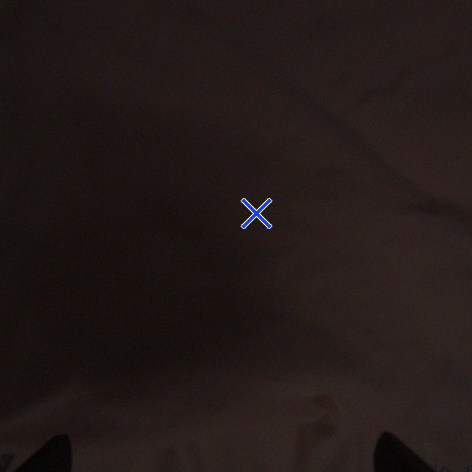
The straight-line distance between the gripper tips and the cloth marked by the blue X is 0.091 metres.
